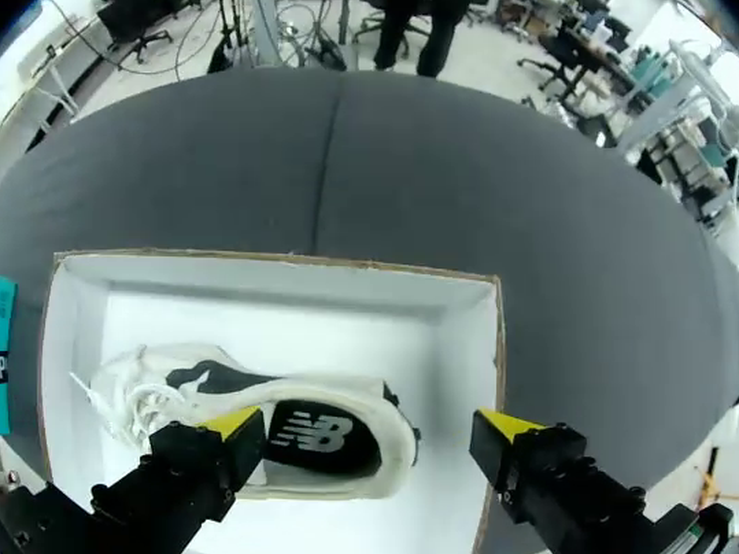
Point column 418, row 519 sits 0.20 metres from the camera.
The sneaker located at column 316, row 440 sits 0.19 metres from the camera.
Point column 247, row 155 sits 0.30 metres from the camera.
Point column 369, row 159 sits 0.32 metres from the camera.
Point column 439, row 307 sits 0.23 metres from the camera.
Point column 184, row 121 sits 0.32 metres from the camera.
